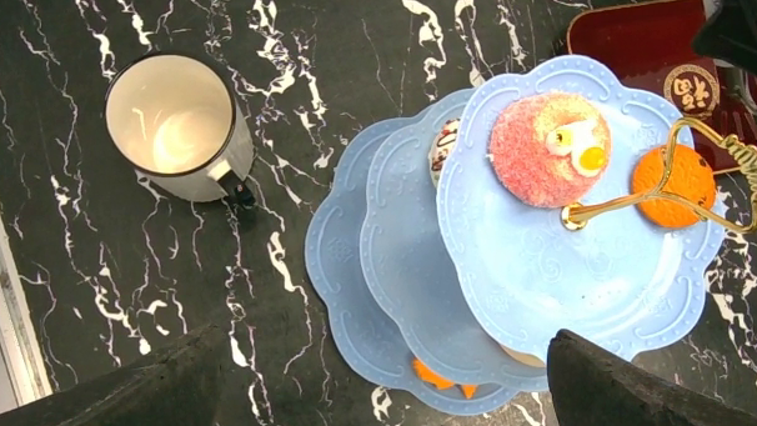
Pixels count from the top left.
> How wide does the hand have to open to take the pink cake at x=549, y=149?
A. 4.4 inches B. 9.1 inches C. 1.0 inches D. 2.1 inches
D
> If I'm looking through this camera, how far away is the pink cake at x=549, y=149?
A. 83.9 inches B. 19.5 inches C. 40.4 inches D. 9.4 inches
D
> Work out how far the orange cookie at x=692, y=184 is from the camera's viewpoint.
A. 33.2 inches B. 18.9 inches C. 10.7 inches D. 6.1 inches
C
